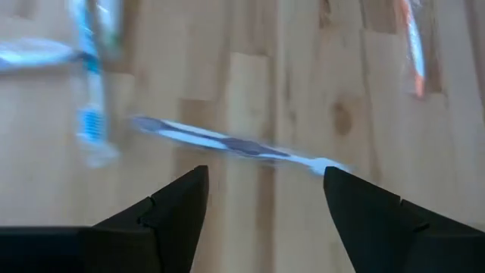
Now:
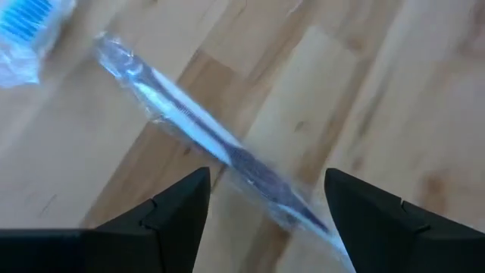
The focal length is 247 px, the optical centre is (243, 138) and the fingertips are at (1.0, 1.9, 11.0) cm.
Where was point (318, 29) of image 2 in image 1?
[238, 52]
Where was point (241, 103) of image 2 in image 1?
[216, 115]
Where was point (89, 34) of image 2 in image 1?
[119, 117]
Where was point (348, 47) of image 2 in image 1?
[258, 55]
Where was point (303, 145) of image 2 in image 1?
[259, 120]
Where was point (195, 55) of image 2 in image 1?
[179, 102]
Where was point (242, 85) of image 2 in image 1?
[212, 105]
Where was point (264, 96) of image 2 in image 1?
[226, 105]
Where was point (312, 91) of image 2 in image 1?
[251, 89]
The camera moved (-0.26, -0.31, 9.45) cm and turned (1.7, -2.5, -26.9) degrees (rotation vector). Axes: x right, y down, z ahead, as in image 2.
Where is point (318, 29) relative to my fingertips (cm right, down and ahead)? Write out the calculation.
Match in image 1: (238, 52)
Lens distortion: small
With the camera's turn undone = (238, 52) rotated by (-1.7, 2.5, 26.9) degrees = (286, 69)
Shift in y = 69 - 29 = 40 px
Pixels from centre = 69 - 138 = -69 px
Depth = (focal length * move down - pixels from centre * move ahead) / shift = (247 * (-0.31) - (-69) * 9.45) / 40 = (-76.57 - (-652.05)) / 40 = 575.48 / 40 = 14.4 cm
Right of the camera = (x - centre x) * depth / focal length = (318 - 243) * 14.4 / 247 = 4.4 cm
Down from the camera = (y - centre y) * depth / focal length = (29 - 138) * 14.4 / 247 = -6.4 cm
Offset = (right, down, depth) - fingertips = (4.4, -6.4, 14.4) - (1.0, 1.9, 11.0) = (3.4, -8.3, 3.4) cm
Between the fingers? no
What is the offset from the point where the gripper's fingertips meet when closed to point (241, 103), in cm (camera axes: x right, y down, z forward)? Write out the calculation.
Match in image 1: (216, 115)
Lens distortion: small
With the camera's turn undone = (216, 115) rotated by (-1.7, 2.5, 26.9) degrees = (238, 115)
Shift in y = 115 - 103 = 12 px
Pixels from centre = 115 - 138 = -23 px
Depth = (focal length * move down - pixels from centre * move ahead) / shift = (247 * (-0.31) - (-23) * 9.45) / 12 = (-76.57 - (-217.35)) / 12 = 140.78 / 12 = 11.7 cm
Right of the camera = (x - centre x) * depth / focal length = (241 - 243) * 11.7 / 247 = -0.1 cm
Down from the camera = (y - centre y) * depth / focal length = (103 - 138) * 11.7 / 247 = -1.7 cm
Offset = (right, down, depth) - fingertips = (-0.1, -1.7, 11.7) - (1.0, 1.9, 11.0) = (-1.1, -3.6, 0.7) cm
Between the fingers? no
